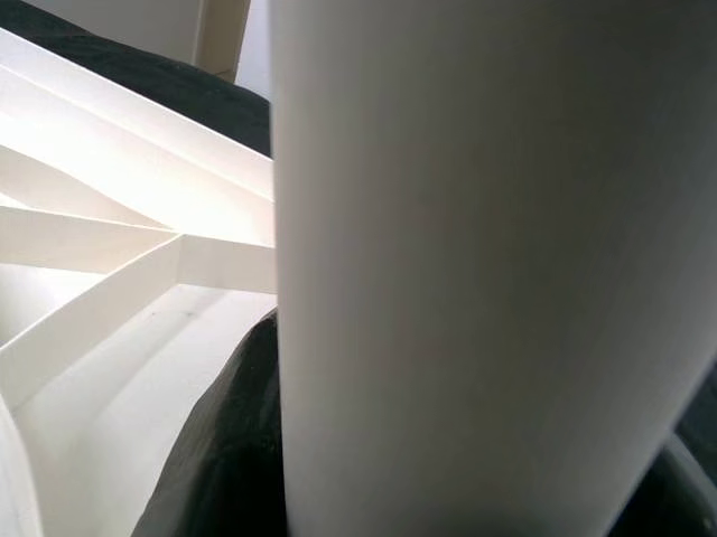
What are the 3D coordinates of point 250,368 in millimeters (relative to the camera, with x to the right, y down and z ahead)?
(-16, 16, 67)

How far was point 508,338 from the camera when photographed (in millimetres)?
50

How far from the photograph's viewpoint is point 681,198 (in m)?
0.04

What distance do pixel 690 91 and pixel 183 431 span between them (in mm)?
71

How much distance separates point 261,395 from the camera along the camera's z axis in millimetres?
64

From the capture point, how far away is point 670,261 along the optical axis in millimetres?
48

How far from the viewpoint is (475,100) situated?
42 millimetres

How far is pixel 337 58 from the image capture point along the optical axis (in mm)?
47

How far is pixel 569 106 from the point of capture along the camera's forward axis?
4.1 cm

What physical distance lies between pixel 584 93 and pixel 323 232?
30 mm

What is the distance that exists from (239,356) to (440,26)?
5.4 cm

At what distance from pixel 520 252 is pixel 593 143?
12mm

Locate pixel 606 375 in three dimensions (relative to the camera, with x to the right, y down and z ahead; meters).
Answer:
(0.029, 0.013, 0.053)

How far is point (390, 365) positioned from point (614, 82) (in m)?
0.04

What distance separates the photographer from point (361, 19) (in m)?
0.04

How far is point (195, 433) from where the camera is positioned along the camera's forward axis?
0.06 meters

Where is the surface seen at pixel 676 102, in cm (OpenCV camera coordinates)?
(2.9, -1.5, 4.2)
